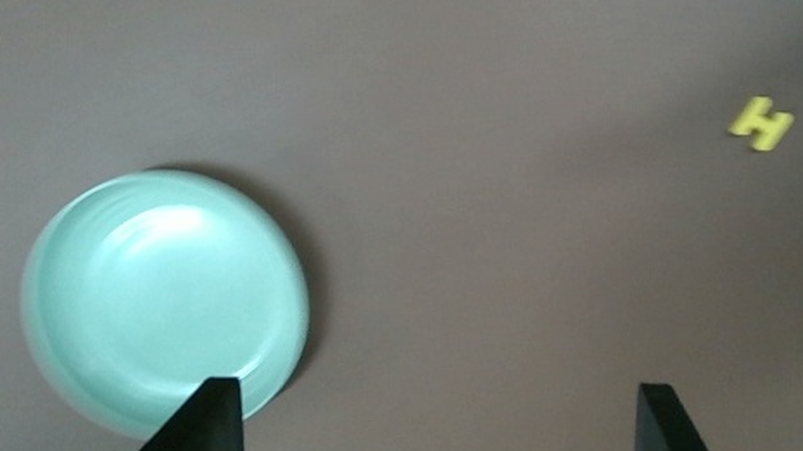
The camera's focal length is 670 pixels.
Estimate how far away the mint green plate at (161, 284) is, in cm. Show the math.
True span: about 20.6 cm
Opposite edges: (24, 328), (300, 273)
Span in the image = sqrt((300 - 24)^2 + (328 - 273)^2) = 281 px
Distance from the camera = focal length * true span / span in the image = 670 * 20.6 / 281 = 49.1 cm
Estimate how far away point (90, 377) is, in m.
0.50
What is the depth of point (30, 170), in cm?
48.9
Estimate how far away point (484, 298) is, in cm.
50.7
